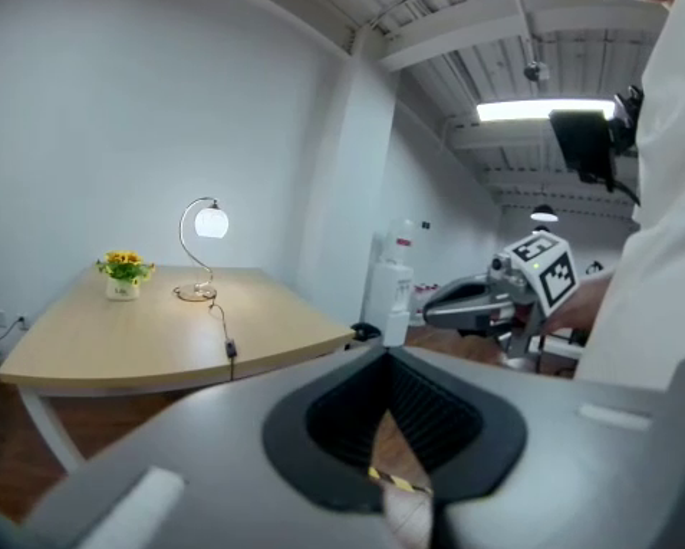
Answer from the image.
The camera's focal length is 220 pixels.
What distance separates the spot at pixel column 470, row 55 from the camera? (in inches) Approx. 45.9in.
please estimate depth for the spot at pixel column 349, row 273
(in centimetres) Approx. 168.5cm.
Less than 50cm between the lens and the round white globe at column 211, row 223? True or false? False.
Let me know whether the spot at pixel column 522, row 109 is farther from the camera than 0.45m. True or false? True.
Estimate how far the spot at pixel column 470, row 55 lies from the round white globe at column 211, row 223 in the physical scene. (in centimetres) Approx. 248.7cm.
